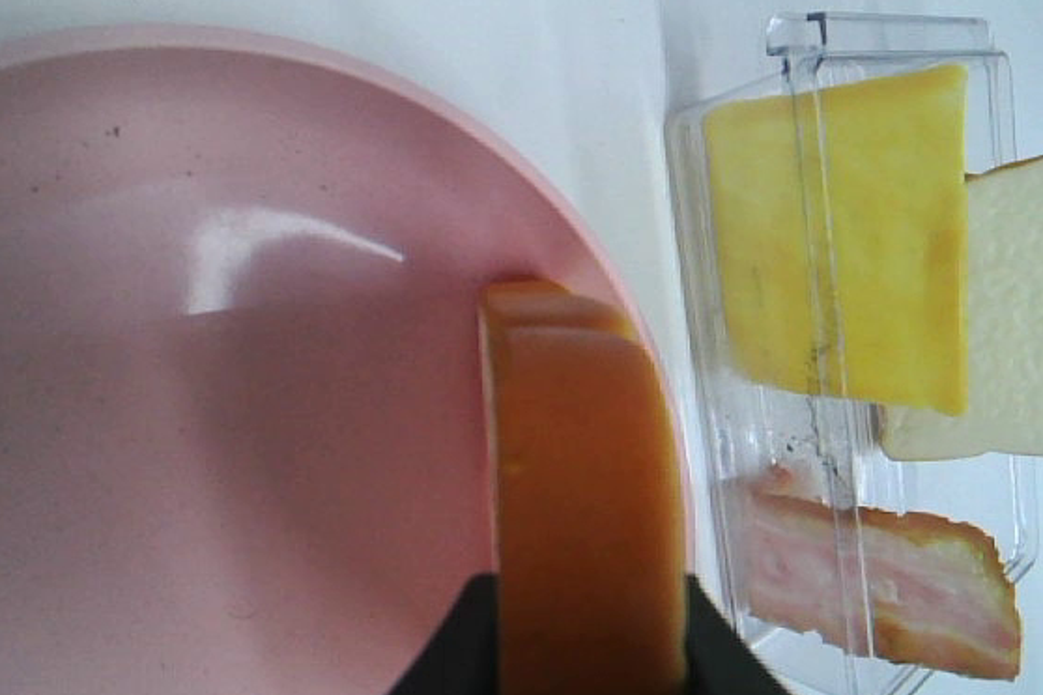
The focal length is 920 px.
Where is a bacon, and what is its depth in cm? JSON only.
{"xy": [939, 596], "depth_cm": 24.1}
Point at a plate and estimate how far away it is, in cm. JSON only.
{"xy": [245, 234], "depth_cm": 17.3}
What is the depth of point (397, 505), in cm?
20.0
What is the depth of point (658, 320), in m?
0.27
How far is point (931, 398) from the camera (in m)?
0.23
